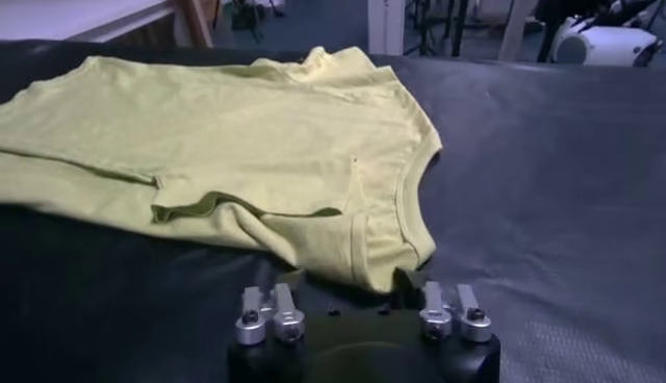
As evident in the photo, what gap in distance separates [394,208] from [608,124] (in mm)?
277

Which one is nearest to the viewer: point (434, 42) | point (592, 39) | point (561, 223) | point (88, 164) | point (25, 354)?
point (25, 354)

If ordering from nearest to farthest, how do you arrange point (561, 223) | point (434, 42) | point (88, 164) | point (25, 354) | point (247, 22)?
point (25, 354), point (561, 223), point (88, 164), point (434, 42), point (247, 22)

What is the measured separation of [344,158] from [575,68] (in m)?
0.386

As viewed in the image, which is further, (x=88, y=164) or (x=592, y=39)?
(x=592, y=39)

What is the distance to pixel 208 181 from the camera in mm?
308

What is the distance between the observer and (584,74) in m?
0.461

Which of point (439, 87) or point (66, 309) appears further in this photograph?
point (439, 87)

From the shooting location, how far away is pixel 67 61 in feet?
2.022

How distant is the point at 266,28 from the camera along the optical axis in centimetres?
347.9

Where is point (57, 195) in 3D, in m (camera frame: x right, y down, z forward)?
(-0.256, -0.002, 0.313)

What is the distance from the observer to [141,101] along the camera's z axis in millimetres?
468

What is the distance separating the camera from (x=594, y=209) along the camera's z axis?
27.8 cm

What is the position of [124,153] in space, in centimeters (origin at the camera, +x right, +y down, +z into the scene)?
(-23.0, -4.8, 37.2)

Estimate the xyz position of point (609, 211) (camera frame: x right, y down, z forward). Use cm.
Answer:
(22.4, 1.2, 27.5)

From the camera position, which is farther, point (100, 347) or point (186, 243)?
point (186, 243)

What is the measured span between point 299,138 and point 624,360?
314mm

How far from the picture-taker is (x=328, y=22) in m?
3.538

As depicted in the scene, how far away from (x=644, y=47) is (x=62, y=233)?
2928mm

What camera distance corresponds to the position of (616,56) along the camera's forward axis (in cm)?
211.9

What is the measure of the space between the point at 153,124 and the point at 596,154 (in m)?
0.490

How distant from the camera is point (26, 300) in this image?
24.4 centimetres

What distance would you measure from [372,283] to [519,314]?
0.097 m
